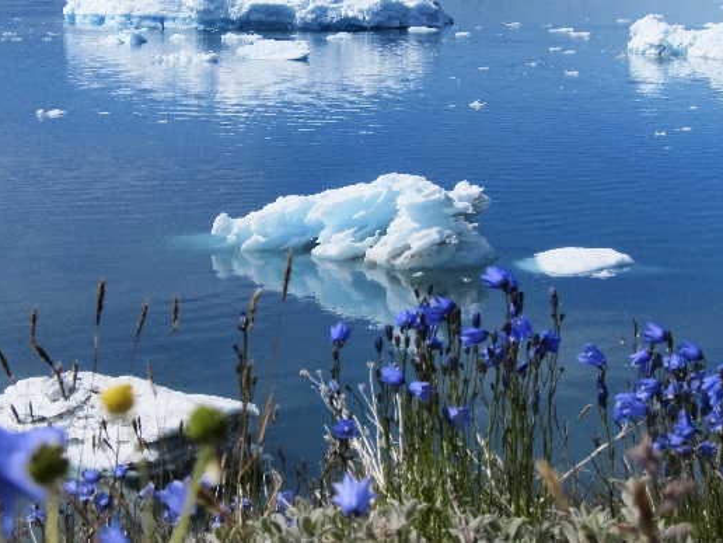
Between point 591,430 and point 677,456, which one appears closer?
point 677,456

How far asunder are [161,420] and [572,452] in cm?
193

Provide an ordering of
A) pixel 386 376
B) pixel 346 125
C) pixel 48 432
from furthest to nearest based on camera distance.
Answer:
pixel 346 125
pixel 386 376
pixel 48 432

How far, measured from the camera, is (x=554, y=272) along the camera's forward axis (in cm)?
809

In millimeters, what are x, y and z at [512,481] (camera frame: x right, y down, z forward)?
(307, 429, 2277)

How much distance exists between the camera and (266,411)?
1.43 metres

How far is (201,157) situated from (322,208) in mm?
4296

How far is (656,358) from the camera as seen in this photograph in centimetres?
229

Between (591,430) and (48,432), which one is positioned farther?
(591,430)

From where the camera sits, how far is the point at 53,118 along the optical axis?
1536 cm

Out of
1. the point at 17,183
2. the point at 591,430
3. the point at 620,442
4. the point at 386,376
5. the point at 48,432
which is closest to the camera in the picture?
the point at 48,432

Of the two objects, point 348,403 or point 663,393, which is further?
point 348,403

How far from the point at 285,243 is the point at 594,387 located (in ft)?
11.5

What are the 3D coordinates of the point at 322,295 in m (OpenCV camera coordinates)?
(-0.28, 0.17, 7.98)

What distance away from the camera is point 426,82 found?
19523 millimetres

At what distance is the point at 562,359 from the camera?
641cm

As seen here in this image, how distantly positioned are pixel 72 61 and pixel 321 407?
61.9 ft

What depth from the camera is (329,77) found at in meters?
20.4

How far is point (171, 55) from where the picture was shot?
23.4m

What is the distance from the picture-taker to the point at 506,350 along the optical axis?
84.0 inches

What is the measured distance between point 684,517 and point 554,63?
20.5 meters

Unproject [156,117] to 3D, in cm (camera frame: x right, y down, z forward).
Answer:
(-284, -214, 1538)

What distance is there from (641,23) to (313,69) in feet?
24.8
